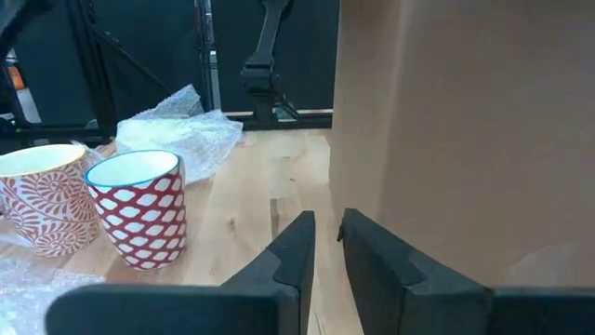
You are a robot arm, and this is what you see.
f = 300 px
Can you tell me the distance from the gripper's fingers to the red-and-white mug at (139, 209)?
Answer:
22.9 centimeters
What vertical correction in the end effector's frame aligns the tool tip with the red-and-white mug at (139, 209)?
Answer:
7.6 centimeters down
